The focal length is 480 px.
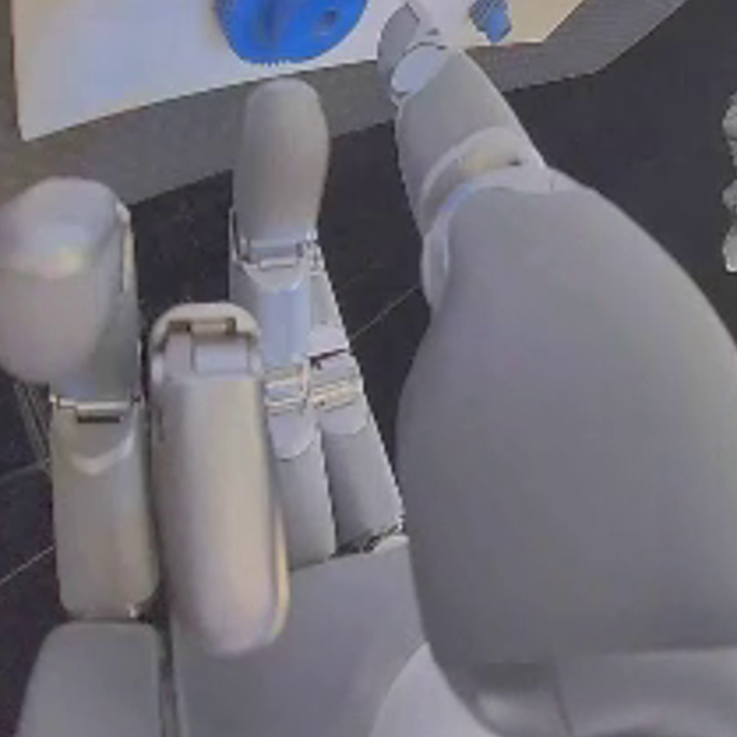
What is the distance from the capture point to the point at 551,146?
2.916ft

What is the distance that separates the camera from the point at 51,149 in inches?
5.75

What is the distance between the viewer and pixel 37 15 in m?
0.09

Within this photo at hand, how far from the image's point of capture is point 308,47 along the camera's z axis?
5.68 inches

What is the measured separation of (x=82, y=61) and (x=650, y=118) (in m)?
1.01

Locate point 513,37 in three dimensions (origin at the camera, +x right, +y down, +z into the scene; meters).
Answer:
(0.107, -0.197, 0.307)

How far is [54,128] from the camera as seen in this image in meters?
0.13

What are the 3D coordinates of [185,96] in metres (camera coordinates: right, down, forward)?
(-0.074, -0.083, 0.168)

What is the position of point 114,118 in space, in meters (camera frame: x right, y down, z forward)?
(-0.097, -0.071, 0.154)

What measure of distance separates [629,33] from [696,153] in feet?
1.36

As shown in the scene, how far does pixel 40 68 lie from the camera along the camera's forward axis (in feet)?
0.36

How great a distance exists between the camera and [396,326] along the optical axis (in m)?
0.87

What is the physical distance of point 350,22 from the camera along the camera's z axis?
0.476ft

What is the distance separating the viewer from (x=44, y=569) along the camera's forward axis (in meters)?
0.57
